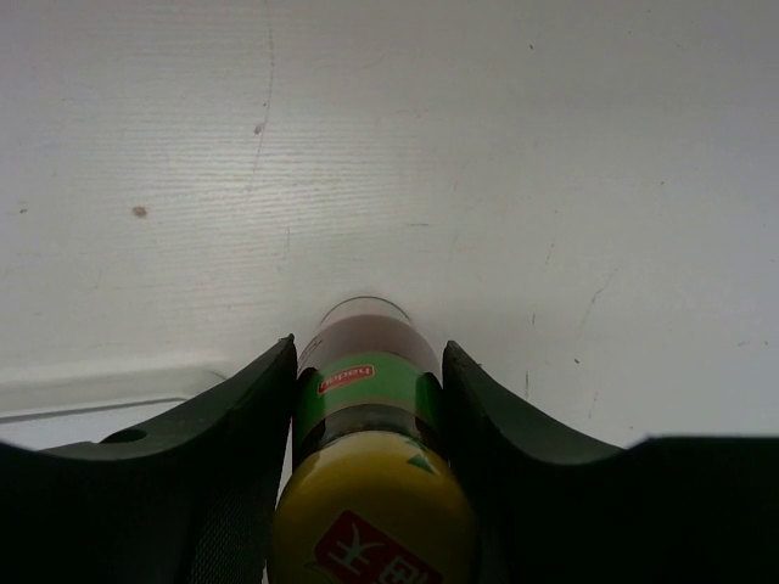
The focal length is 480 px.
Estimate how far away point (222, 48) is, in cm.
24.1
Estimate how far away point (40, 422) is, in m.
0.24
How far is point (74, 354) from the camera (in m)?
0.24
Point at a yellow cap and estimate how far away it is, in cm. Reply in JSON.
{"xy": [374, 511], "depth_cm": 7.3}
